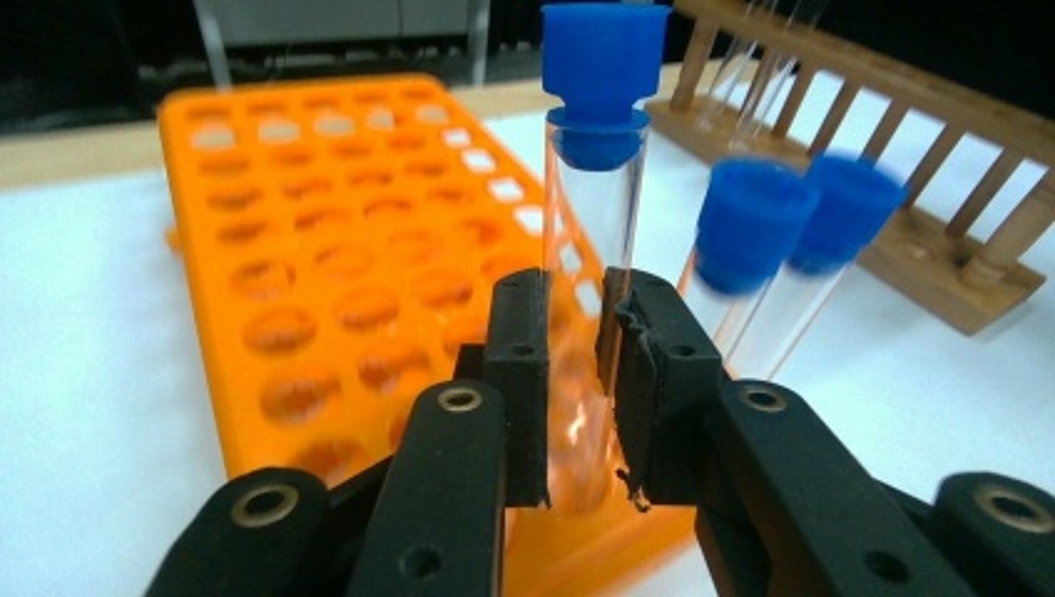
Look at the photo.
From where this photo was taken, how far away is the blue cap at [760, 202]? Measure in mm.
81 mm

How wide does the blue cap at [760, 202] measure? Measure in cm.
1.6 cm

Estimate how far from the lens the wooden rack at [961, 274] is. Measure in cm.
26.0 cm

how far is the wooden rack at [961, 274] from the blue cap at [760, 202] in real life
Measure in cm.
25.0 cm

